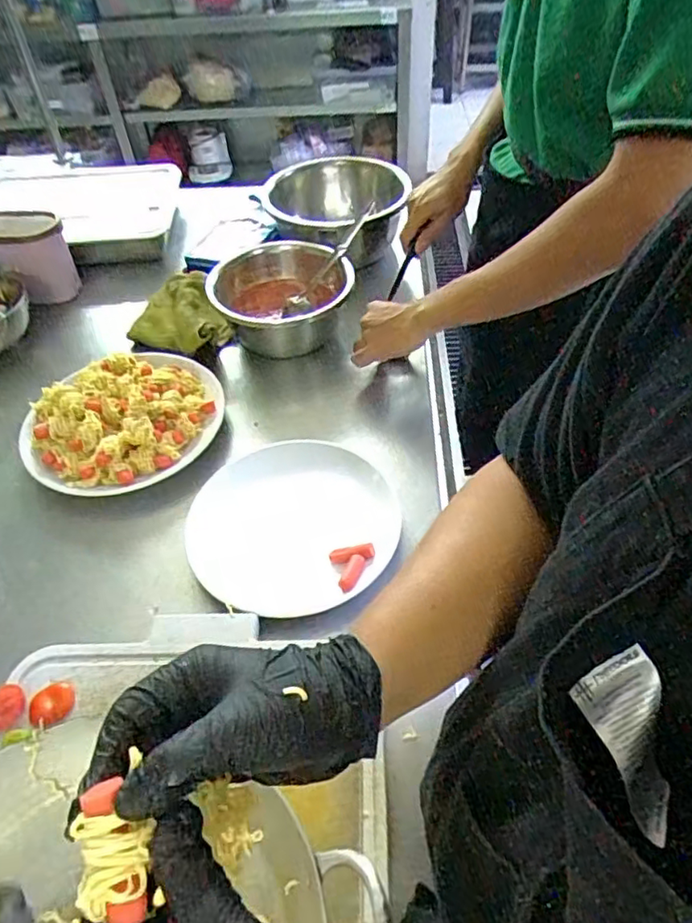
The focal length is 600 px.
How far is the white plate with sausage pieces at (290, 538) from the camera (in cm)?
66.8
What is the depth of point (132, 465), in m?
0.750
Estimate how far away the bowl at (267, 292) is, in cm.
88.8
